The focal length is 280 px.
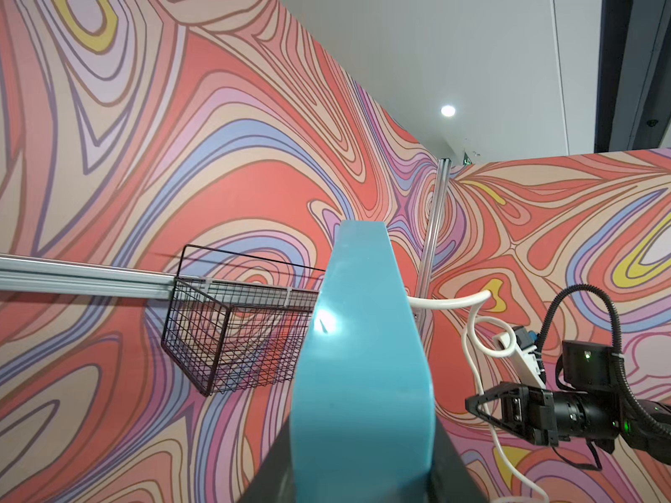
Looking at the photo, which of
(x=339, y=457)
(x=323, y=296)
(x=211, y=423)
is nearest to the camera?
(x=339, y=457)

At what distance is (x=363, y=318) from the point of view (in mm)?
83

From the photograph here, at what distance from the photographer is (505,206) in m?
0.83

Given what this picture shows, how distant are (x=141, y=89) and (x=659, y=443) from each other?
797 mm

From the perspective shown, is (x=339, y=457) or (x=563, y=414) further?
(x=563, y=414)

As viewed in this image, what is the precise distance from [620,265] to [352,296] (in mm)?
871

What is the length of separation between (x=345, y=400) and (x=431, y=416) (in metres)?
0.02

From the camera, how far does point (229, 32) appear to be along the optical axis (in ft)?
1.51

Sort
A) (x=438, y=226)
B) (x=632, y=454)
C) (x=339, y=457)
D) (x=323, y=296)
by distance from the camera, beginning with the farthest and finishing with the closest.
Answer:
(x=438, y=226), (x=632, y=454), (x=323, y=296), (x=339, y=457)

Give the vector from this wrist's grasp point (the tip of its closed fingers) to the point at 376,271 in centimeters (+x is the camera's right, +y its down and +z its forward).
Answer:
(0.9, -4.2, 1.9)

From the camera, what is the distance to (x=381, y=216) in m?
0.80

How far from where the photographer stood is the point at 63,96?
337 mm

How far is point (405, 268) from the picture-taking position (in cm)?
91.1

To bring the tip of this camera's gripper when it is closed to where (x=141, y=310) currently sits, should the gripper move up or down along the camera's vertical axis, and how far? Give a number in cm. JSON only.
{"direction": "down", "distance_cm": 2.7}

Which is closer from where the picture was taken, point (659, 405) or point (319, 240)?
point (659, 405)

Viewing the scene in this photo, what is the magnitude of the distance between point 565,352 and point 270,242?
1.755 ft

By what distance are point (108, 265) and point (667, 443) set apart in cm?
72.8

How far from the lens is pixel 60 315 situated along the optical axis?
1.168 ft

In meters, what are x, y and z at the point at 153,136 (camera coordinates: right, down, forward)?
(-0.247, -0.148, 0.403)

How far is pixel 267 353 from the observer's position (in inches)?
22.70

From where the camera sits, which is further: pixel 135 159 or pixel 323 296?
pixel 135 159

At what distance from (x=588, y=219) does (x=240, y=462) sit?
0.93 m

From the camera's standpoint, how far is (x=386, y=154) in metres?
0.79

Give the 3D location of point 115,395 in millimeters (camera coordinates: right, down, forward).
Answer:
(-293, 180, 404)

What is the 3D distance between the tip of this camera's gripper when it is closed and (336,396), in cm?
3.9

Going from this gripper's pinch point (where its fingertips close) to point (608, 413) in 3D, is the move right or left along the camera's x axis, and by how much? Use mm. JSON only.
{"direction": "right", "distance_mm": 384}

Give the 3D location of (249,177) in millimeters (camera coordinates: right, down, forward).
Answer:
(-151, -124, 512)
